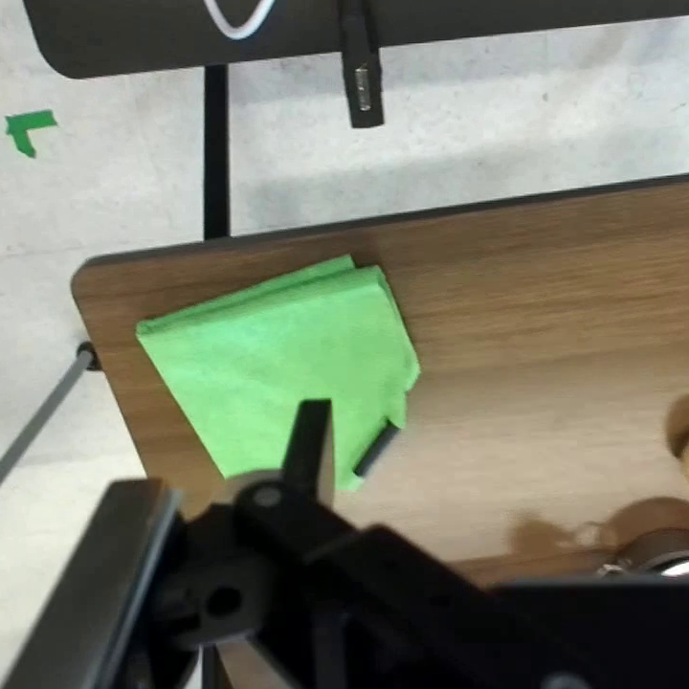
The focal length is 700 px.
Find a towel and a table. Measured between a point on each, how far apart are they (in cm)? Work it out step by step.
Towel: pixel (276, 374), depth ~ 44.3 cm
Table: pixel (561, 286), depth ~ 42.9 cm
Offset across the image ~ 18.5 cm
Depth offset = 44.3 - 42.9 = 1.4 cm
Distance = sqrt(offset across the image**2 + depth offset**2) = sqrt(18.5**2 + 1.4**2) = 18.6 cm
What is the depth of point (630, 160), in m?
1.053
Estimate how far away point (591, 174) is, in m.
1.061
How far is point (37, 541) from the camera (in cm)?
146.0
